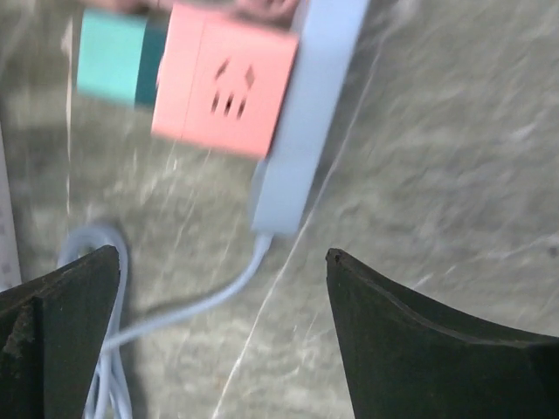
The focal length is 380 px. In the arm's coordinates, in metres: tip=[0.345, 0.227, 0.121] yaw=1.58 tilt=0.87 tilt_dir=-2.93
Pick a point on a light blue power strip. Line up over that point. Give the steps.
Light blue power strip: at (330, 24)
Where the gripper would land: (263, 232)
Error right in the picture ≈ 0.042 m
Error up in the picture ≈ 0.105 m
Picture right, in the arm's axes = (cos(yaw), sin(yaw)) = (cos(1.58), sin(1.58)) = (-0.009, 1.000)
Picture up, in the arm's axes = (-sin(yaw), cos(yaw)) = (-1.000, -0.009)
Move = error right × picture right + error up × picture up = 0.042 × (-0.009, 1.000) + 0.105 × (-1.000, -0.009) = (-0.105, 0.041) m
New position = tip + move = (0.345, 0.227) + (-0.105, 0.041) = (0.240, 0.268) m
Distance to move = √((-0.105)² + 0.041²) = 0.113 m
Already lined up (within 0.02 m)? 0.113 ≥ 0.02, so no
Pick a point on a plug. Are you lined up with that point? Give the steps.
Plug: at (227, 60)
Where the gripper would land: (263, 232)
Error right in the picture ≈ -0.004 m
Error up in the picture ≈ 0.086 m
Picture right, in the arm's axes = (cos(yaw), sin(yaw)) = (cos(1.58), sin(1.58)) = (-0.009, 1.000)
Picture up, in the arm's axes = (-sin(yaw), cos(yaw)) = (-1.000, -0.009)
Move = error right × picture right + error up × picture up = -0.004 × (-0.009, 1.000) + 0.086 × (-1.000, -0.009) = (-0.086, -0.005) m
New position = tip + move = (0.345, 0.227) + (-0.086, -0.005) = (0.259, 0.222) m
Distance to move = √((-0.086)² + (-0.005)²) = 0.086 m
Lined up (within 0.02 m)? 0.086 ≥ 0.02, so no
